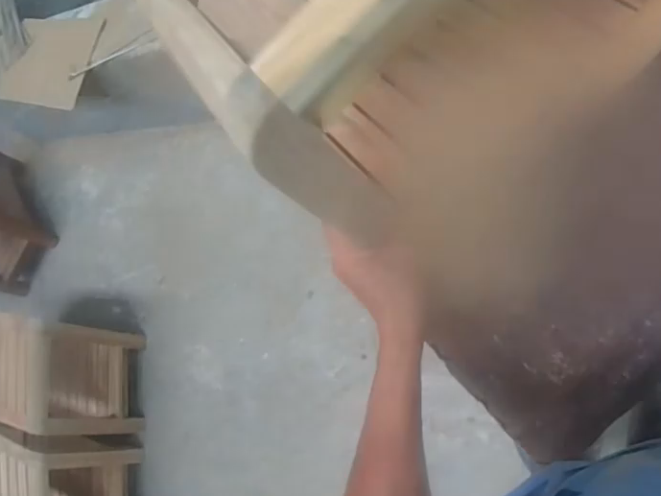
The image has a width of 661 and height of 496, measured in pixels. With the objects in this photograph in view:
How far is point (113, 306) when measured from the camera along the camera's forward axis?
195.0cm

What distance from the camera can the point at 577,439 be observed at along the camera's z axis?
2.247ft

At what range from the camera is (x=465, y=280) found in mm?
751

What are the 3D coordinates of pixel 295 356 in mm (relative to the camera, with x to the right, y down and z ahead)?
(-103, 288, 1579)

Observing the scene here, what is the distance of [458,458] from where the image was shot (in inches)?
54.65

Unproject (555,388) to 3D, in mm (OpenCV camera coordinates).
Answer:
(278, 186, 703)

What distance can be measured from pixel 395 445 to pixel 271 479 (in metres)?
1.247

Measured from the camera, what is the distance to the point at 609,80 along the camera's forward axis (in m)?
0.632

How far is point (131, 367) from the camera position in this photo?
1830 millimetres

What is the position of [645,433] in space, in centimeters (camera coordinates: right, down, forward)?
(66.7, 43.5, 113.3)

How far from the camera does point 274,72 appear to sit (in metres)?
0.345

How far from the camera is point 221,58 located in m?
0.382

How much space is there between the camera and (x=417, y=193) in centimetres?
75.5
